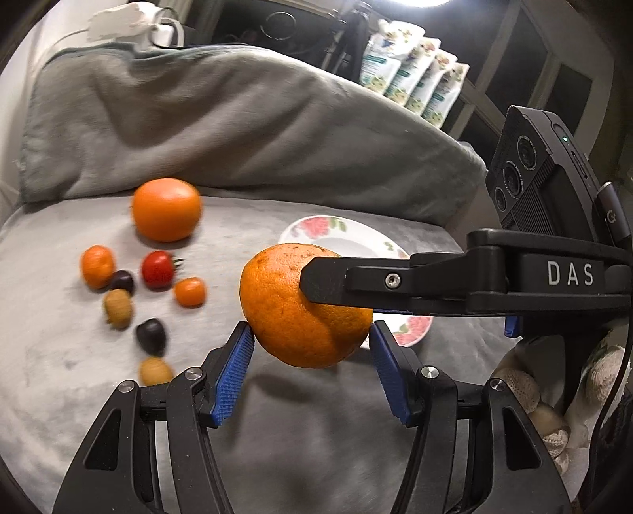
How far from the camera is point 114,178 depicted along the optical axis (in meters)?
0.214

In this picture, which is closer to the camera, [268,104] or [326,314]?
[326,314]

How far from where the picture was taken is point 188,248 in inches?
8.87

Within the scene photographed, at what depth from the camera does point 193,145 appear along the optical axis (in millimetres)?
236

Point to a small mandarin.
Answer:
(97, 265)

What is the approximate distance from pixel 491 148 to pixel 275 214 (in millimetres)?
1888

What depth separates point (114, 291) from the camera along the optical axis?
14.3 cm

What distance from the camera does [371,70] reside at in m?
0.390

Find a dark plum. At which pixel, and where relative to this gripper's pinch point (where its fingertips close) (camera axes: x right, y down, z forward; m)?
[122,280], offset (-0.157, -0.020, 0.027)

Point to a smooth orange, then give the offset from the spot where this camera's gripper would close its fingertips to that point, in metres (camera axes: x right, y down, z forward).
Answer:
(166, 208), offset (-0.132, -0.084, 0.059)

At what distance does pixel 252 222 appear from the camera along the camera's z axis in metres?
0.287

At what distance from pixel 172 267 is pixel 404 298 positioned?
0.185 metres

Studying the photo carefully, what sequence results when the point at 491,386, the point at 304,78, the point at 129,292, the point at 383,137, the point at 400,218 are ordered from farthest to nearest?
1. the point at 400,218
2. the point at 383,137
3. the point at 304,78
4. the point at 129,292
5. the point at 491,386

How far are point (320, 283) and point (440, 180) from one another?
438 millimetres

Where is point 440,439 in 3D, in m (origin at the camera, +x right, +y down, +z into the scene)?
(0.035, 0.047, 0.045)

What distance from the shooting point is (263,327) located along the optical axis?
107 millimetres

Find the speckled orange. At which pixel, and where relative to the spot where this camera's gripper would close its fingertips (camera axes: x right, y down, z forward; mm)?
(305, 307), offset (-3, -16, -29)

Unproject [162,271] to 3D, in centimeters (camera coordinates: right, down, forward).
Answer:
(-12.4, 0.7, 17.5)

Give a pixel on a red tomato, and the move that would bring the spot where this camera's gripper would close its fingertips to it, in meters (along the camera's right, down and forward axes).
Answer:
[158,269], offset (-0.127, -0.029, 0.042)

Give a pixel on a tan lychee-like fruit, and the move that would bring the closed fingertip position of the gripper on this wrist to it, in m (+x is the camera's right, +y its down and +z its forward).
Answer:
(118, 309), offset (-0.145, 0.000, 0.007)

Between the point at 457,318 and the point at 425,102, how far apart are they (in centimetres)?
49.0

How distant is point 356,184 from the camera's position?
375 millimetres

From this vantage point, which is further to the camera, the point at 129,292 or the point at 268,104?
the point at 268,104
